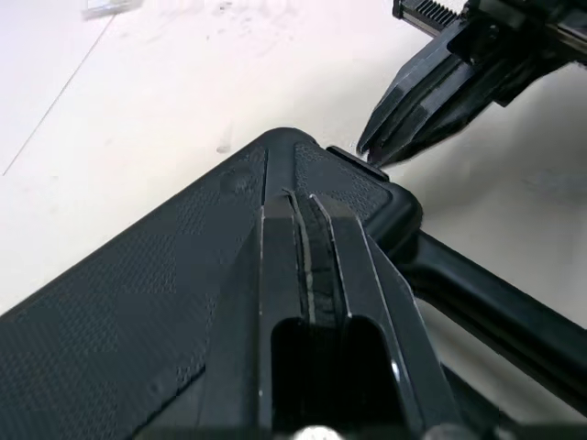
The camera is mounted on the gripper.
By what amount is the point at 413,134 deeper than the point at 127,383?
Answer:
about 5.1 cm
I'd like the distance from the camera to the point at 55,292.
Answer:
about 10.9 cm
From the camera's point of view, is the point at 442,51 more than 30 cm away?
Answer:
no
At what distance from the camera does the case lid seen at 138,293 appear?
Answer:
about 9.9 cm
Who's closer to the camera, the point at 13,165 or the point at 291,137?
Answer:
the point at 291,137
How far away from the viewer does the point at 326,250 sit?
Answer:
about 6.7 cm
